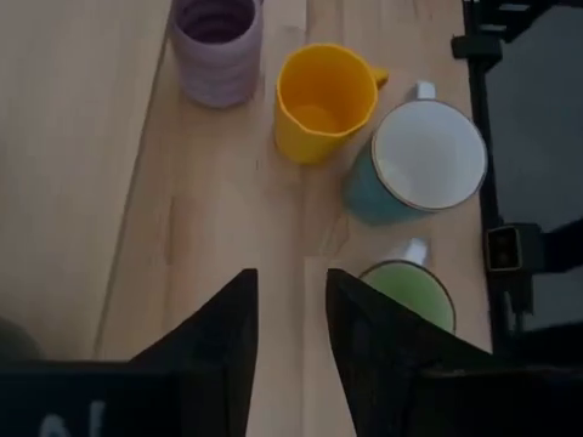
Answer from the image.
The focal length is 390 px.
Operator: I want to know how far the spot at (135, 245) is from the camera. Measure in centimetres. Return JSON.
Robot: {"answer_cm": 38.3}
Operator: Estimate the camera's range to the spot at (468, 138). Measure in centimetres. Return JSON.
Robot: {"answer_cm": 32.8}
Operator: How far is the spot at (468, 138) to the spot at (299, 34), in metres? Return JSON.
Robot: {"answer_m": 0.242}
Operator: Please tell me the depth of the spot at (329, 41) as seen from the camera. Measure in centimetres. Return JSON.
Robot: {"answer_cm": 46.7}
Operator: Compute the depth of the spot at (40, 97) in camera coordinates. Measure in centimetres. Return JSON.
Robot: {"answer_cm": 25.8}
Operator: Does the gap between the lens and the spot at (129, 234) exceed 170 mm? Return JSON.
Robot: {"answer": true}
